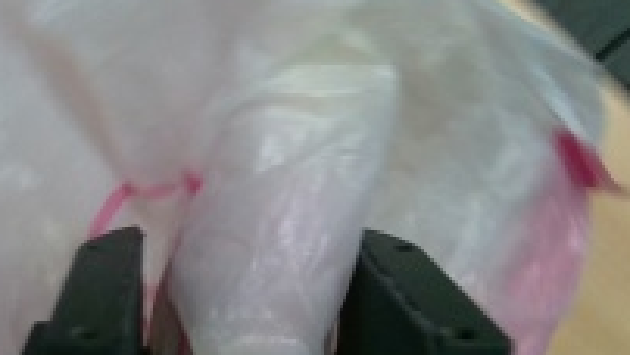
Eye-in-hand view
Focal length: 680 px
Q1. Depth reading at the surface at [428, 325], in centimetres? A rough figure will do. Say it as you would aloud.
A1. eight centimetres

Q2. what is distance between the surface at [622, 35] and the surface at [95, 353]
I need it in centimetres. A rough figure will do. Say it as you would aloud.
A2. one hundred thirty centimetres

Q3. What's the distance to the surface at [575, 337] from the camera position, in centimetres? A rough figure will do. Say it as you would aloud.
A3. thirty-nine centimetres

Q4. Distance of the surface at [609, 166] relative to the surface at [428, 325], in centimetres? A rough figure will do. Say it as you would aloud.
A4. thirty-seven centimetres

